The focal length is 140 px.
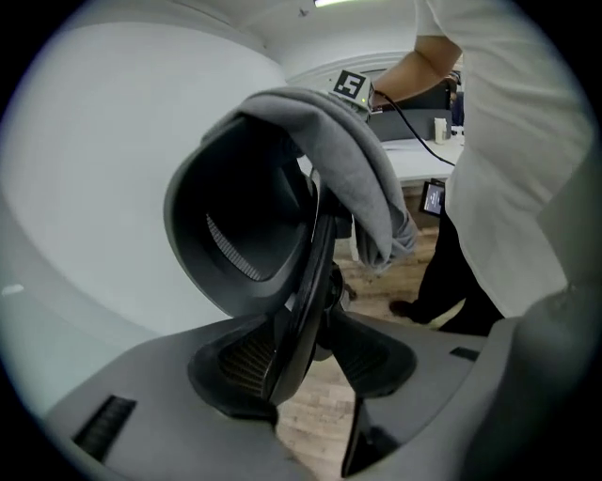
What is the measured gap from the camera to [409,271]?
1076 mm

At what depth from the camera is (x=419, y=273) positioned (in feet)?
3.367

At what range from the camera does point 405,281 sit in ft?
3.408
